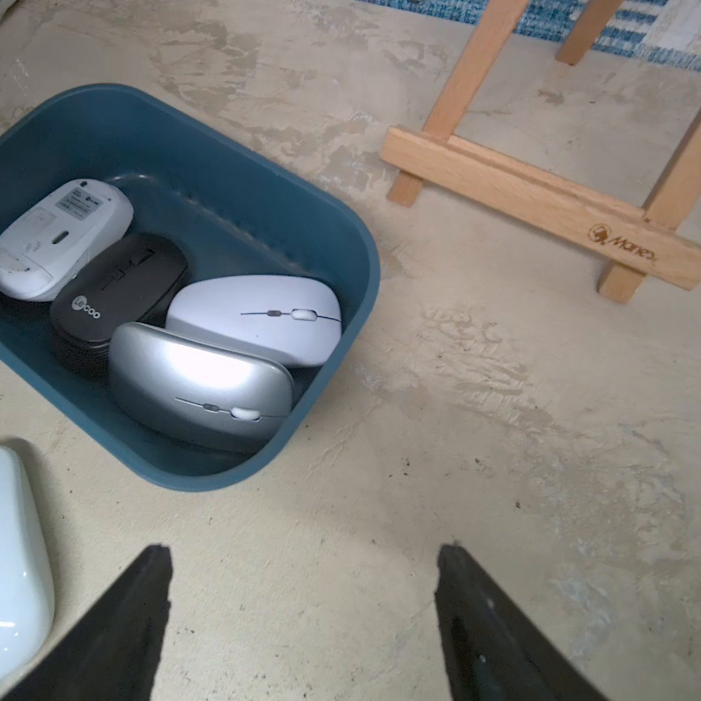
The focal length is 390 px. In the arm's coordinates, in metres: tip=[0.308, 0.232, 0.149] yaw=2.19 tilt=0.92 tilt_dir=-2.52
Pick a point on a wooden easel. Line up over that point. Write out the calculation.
Wooden easel: at (539, 193)
Going straight down, the gripper lands at: (307, 561)
Offset right in the image ~ 0.135 m
Offset up in the image ~ 0.179 m
Image right, in the arm's axes = (cos(yaw), sin(yaw)) = (cos(2.19), sin(2.19)) = (-0.580, 0.814)
Image up, in the arm's axes = (-sin(yaw), cos(yaw)) = (-0.814, -0.580)
Move = offset right * image right + offset up * image up = 0.135 * (-0.580, 0.814) + 0.179 * (-0.814, -0.580) = (-0.224, 0.006) m
Goal = tip + move = (0.308, 0.232) + (-0.224, 0.006) = (0.084, 0.238) m
Distance to move = sqrt((-0.224)**2 + 0.006**2) = 0.224 m
Already lined up (within 0.02 m)? 0.224 >= 0.02, so no
